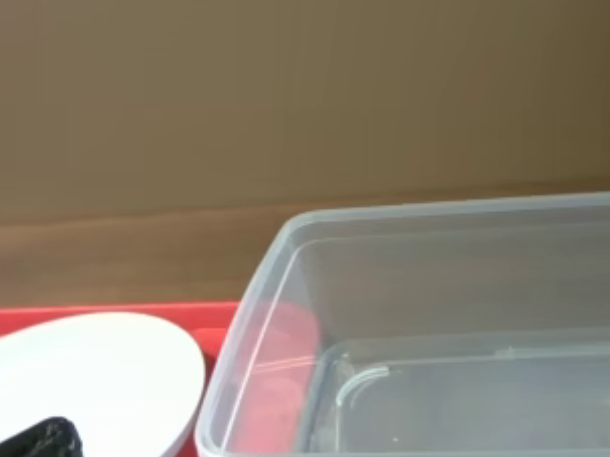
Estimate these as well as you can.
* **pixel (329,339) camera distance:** 39.2 cm
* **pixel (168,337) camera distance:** 42.0 cm
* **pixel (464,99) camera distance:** 56.7 cm
